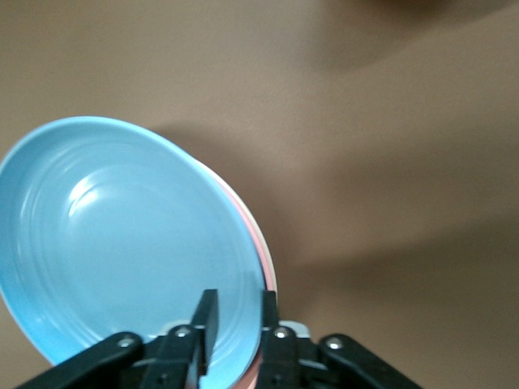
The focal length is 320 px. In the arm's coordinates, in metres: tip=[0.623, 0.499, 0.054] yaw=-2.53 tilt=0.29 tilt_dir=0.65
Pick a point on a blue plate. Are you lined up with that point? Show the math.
Blue plate: at (117, 230)
Spot straight below the gripper: (256, 287)
Offset right in the picture ≈ -0.103 m
Offset up in the picture ≈ 0.029 m
Picture right, in the arm's axes = (cos(yaw), sin(yaw)) = (cos(-2.53), sin(-2.53)) = (-0.819, -0.574)
Picture up, in the arm's axes = (-sin(yaw), cos(yaw)) = (0.574, -0.819)
Move = offset right × picture right + offset up × picture up = -0.103 × (-0.819, -0.574) + 0.029 × (0.574, -0.819) = (0.101, 0.035) m
Goal = tip + move = (0.623, 0.499) + (0.101, 0.035) = (0.724, 0.534) m
Distance to move = √(0.101² + 0.035²) = 0.107 m
Lined up (within 0.02 m)? 0.107 ≥ 0.02, so no
